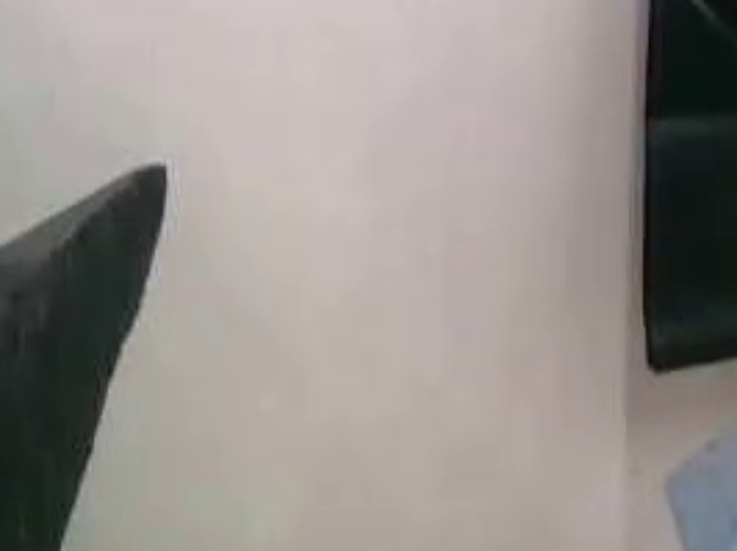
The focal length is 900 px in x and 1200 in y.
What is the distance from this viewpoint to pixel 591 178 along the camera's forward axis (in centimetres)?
52.5

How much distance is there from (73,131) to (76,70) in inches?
1.07

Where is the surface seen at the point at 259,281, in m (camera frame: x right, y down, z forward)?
(-0.065, 0.002, 0.551)

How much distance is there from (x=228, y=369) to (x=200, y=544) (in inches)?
4.03

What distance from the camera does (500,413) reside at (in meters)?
0.581

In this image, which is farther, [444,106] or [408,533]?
[408,533]

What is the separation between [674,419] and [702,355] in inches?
3.02

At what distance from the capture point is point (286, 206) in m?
0.537

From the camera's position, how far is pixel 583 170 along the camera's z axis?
1.717 ft

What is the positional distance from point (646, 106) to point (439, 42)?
12.0 centimetres

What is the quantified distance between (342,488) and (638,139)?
25.6 centimetres

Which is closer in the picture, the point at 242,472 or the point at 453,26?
the point at 453,26

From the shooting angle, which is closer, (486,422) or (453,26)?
(453,26)

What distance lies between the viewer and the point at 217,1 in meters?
0.501

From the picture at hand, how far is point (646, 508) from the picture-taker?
60.4cm

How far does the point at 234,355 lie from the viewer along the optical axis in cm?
56.8

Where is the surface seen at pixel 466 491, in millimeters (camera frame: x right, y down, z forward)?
(68, 108, 604)

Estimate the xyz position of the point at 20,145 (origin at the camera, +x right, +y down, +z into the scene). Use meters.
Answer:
(-0.199, -0.057, 0.530)

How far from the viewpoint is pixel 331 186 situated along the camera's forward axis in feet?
1.746

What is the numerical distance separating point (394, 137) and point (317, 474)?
181 mm

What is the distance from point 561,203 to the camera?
1.740 ft
